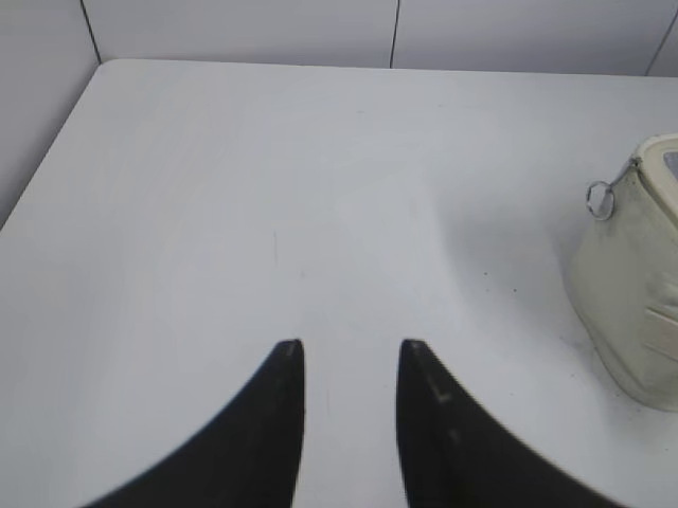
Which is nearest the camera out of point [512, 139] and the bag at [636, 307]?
bag at [636, 307]
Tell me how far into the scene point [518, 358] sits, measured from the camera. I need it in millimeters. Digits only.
410
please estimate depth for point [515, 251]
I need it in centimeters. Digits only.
48.9
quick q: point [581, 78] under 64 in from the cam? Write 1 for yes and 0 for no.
1
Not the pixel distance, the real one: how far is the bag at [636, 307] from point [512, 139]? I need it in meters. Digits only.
0.295
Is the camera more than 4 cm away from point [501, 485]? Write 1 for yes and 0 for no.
1
